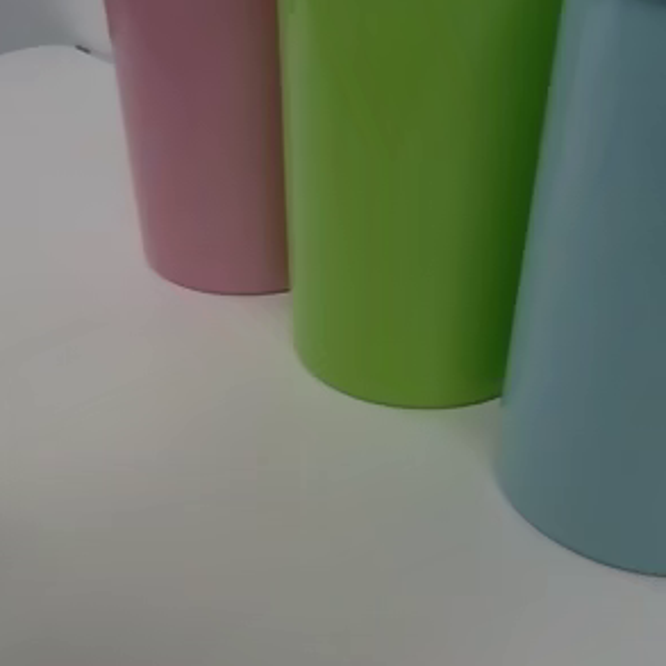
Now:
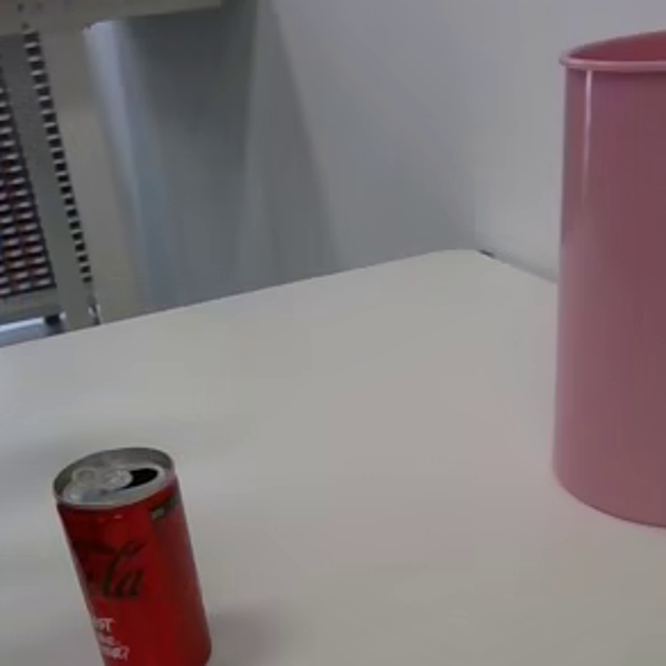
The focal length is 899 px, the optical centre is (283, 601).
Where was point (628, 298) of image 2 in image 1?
[169, 91]
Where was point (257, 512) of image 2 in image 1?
out of view
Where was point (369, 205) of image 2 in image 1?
out of view
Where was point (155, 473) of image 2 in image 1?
out of view
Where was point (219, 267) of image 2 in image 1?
out of view
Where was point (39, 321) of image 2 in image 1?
out of view
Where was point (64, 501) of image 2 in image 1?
out of view
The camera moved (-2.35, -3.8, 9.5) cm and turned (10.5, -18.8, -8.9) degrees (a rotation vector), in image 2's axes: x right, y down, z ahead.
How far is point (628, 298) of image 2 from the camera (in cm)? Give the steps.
Same point in image 1: (169, 91)
Lens distortion: too large to triangulate
Depth ≈ 42.9 cm
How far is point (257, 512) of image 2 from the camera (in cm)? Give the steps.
Same point in image 1: out of view, so can't triangulate
Depth ≈ 54.5 cm
